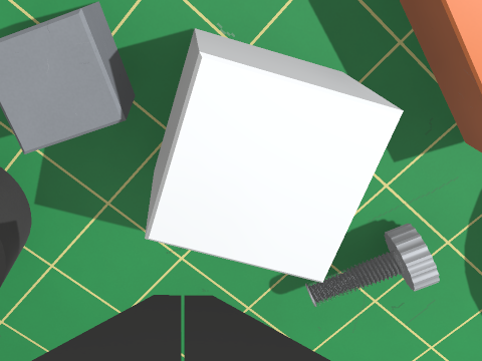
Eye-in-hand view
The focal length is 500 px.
**how far is the block at x=58, y=78 off the gripper centerline, left or right? Roughly is fine. Tell me briefly.**
About 4cm left.

**How far must I push the gripper forward so the fingertips line up with the cube at x=265, y=157? Roughly is fine. Tell me briefly.**
Around 3cm to go.

**Moving forward 4cm along where it's aimed, does the hand stay short of the bolt?**
yes

